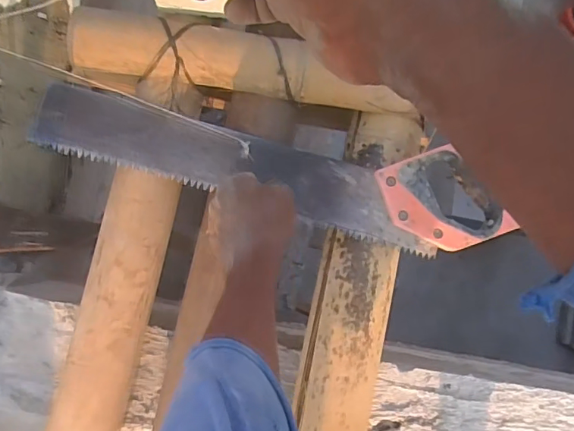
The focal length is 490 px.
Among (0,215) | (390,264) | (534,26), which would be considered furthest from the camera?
(390,264)

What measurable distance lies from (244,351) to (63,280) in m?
0.51

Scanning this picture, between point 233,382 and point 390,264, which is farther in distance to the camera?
point 390,264

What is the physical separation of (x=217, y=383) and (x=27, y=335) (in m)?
0.35

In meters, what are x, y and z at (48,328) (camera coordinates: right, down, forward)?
(-0.268, 0.127, 0.551)

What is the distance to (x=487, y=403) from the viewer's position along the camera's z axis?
0.62 metres

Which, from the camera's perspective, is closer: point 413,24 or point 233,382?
point 413,24

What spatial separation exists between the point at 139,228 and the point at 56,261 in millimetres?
286

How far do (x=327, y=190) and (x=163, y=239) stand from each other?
7.21 inches

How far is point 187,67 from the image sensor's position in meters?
0.51

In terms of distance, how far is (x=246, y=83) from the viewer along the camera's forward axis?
0.52 metres

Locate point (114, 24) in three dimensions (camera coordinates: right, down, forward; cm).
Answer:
(-17.6, -19.4, 49.9)

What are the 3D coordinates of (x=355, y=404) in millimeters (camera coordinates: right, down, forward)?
(71, 197, 512)

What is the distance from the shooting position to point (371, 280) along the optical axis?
0.53 m

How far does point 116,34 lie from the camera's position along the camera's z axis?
503 millimetres

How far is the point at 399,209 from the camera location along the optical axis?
1.704 feet

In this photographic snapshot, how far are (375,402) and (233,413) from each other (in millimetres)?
374

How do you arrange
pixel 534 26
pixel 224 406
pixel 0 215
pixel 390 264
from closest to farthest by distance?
1. pixel 534 26
2. pixel 224 406
3. pixel 0 215
4. pixel 390 264

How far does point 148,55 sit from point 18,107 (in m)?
0.24

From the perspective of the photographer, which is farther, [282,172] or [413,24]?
[282,172]

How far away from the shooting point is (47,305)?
1.805 ft

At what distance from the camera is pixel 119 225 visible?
0.50 m

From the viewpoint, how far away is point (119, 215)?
0.51m
